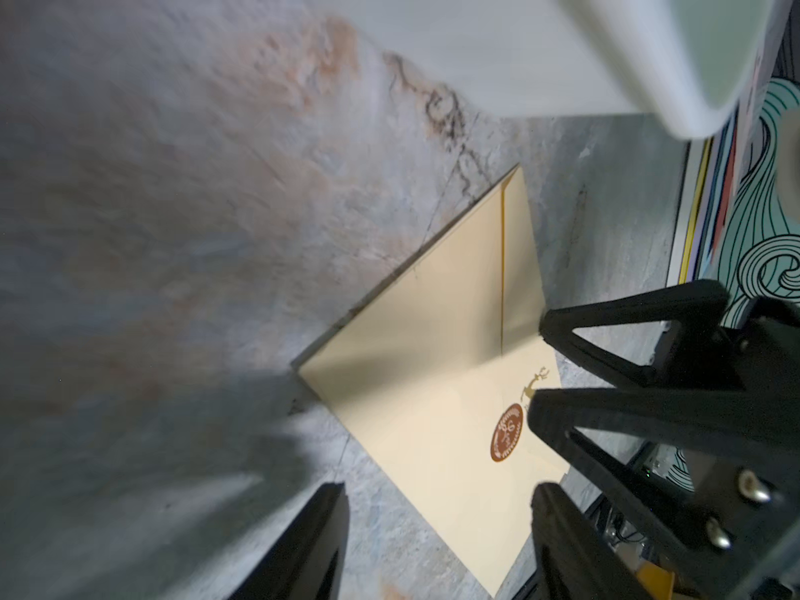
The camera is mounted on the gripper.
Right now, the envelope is 4.1 cm from the gripper tips.
